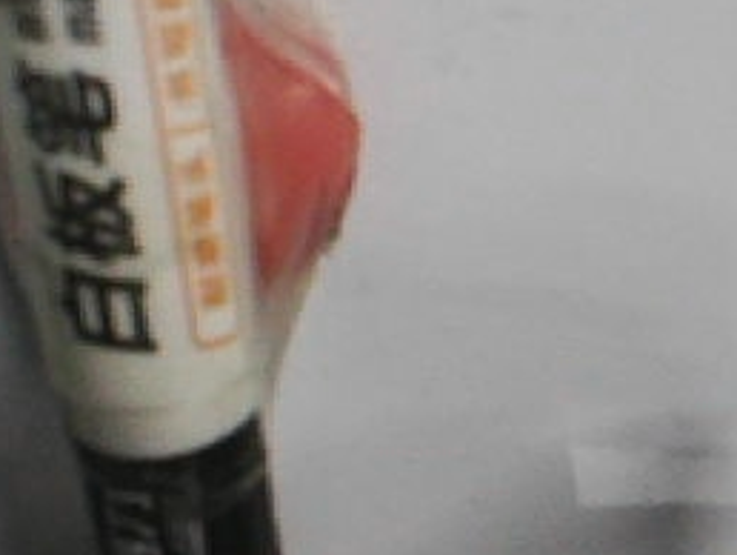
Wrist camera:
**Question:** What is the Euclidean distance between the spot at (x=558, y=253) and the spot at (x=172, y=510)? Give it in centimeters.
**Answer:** 4.6 cm.

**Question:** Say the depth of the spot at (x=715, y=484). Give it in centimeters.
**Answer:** 13.9 cm.

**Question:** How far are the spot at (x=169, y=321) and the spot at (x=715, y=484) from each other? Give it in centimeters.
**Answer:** 7.0 cm.

